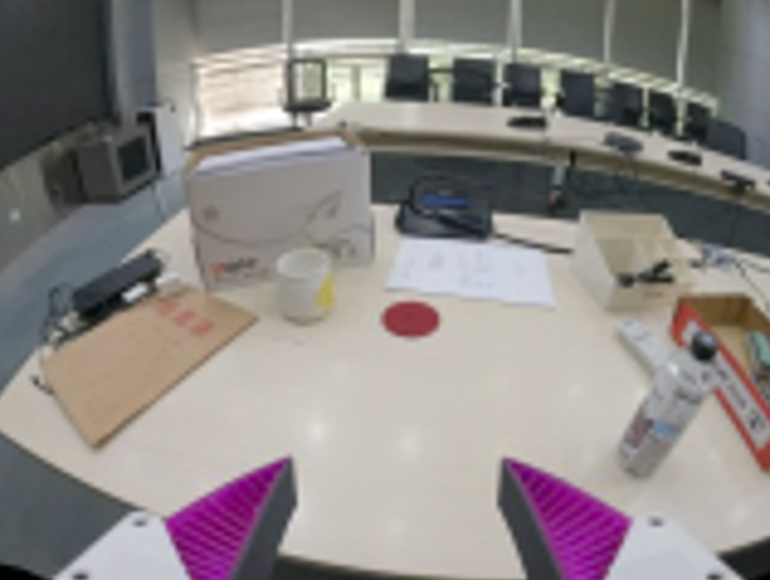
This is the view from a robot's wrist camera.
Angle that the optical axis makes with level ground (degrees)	33
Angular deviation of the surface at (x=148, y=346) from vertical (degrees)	89
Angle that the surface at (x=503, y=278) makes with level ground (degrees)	1
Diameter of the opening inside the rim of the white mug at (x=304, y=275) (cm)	7.6
